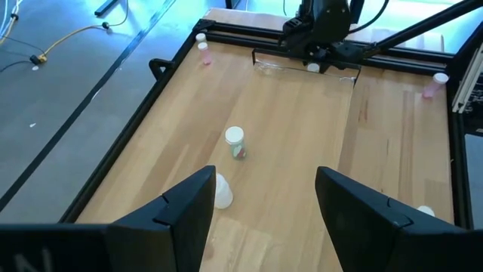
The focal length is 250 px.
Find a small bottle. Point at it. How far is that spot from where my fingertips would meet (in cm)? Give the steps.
Where the fingertips would meet: pixel (266, 181), depth: about 11.0 cm
Small bottle: pixel (201, 45), depth: about 69.5 cm
Forward = object depth - fingertip depth = 69.5 - 11.0 = 58.5 cm
Right of the fingertips: about -13.0 cm
Down from the fingertips: about -28.3 cm
Total distance = sqrt(forward^2 + right^2 + down^2) = sqrt(58.5^2 + (-13.0)^2 + (-28.3)^2) = 66.3 cm
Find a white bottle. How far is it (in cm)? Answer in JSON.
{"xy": [223, 195], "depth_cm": 32.4}
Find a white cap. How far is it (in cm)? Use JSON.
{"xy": [234, 133], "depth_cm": 34.5}
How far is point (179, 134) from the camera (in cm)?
60.8
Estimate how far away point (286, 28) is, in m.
0.523
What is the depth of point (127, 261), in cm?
4.2
